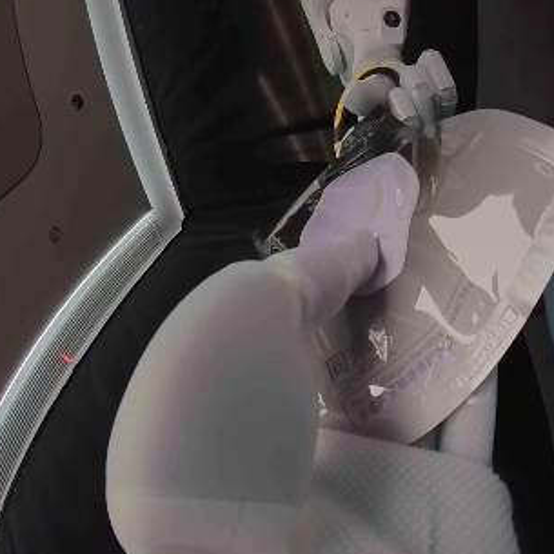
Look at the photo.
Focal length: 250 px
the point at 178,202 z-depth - 1.69 meters
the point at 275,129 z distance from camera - 1.22 meters
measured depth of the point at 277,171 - 1.36 meters
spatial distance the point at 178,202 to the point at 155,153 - 0.34 meters
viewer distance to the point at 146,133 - 1.35 meters
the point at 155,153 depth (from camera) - 1.44 meters
